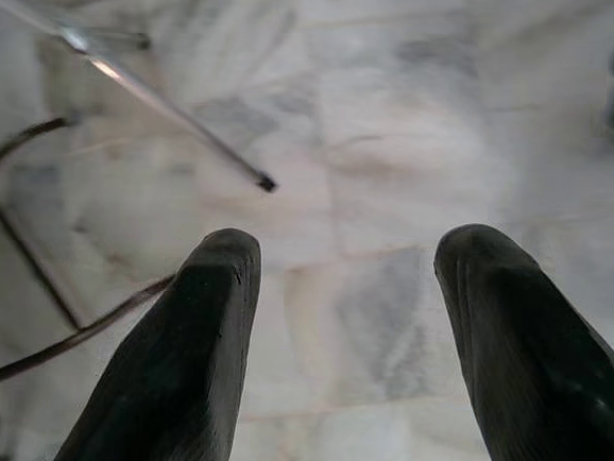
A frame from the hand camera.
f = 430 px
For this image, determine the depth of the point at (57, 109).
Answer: Roughly 94.5 cm.
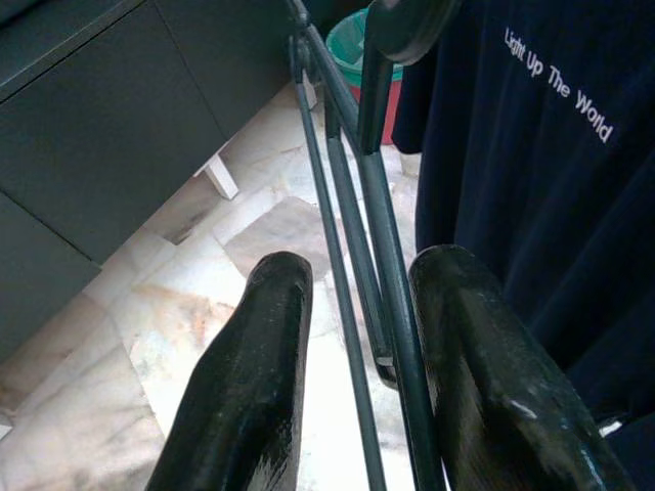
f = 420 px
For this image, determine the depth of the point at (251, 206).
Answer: Roughly 109.2 cm.
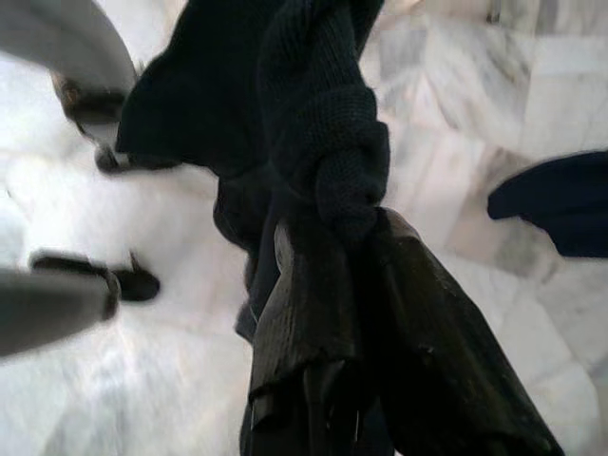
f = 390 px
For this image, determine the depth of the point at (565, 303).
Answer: Roughly 94.2 cm.
